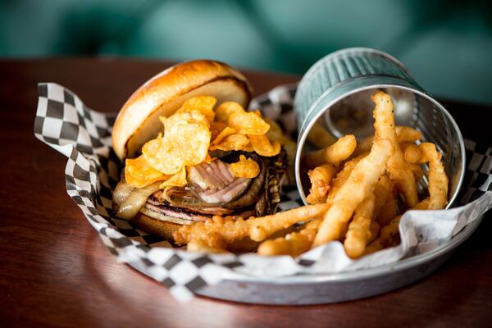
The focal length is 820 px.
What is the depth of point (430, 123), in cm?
57.6
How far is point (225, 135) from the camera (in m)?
0.517
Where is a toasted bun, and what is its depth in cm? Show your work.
Location: (172, 97)
Endpoints: (111, 135), (233, 68)
Apparent size = √((233 - 111)² + (135 - 68)²) = 139 px
Real size ≈ 8.9 cm
Distance = focal length · real size / apparent size = 820 · 8.9 / 139 = 52.5 cm
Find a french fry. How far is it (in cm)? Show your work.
Location: (398, 156)
Endpoints: (377, 93), (412, 207)
Apparent size = √((412 - 377)² + (207 - 93)²) = 119 px
Real size ≈ 6.9 cm
Distance = focal length · real size / apparent size = 820 · 6.9 / 119 = 47.5 cm
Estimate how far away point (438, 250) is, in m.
0.453
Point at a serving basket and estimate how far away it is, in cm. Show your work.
Location: (251, 270)
Endpoints: (67, 184), (448, 257)
Apparent size = √((448 - 67)² + (257 - 184)²) = 388 px
Real size ≈ 21.3 cm
Distance = focal length · real size / apparent size = 820 · 21.3 / 388 = 45.0 cm
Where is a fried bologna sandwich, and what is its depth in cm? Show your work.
Location: (194, 150)
Endpoints: (114, 191), (265, 119)
Apparent size = √((265 - 114)² + (191 - 119)²) = 167 px
Real size ≈ 10.4 cm
Distance = focal length · real size / apparent size = 820 · 10.4 / 167 = 51.1 cm
